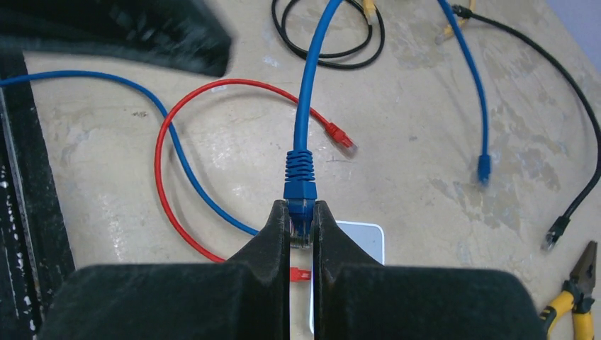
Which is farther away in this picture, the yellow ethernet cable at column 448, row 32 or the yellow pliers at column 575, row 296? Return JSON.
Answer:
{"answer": "yellow ethernet cable"}
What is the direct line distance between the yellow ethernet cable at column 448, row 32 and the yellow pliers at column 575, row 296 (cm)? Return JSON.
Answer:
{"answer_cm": 35.2}
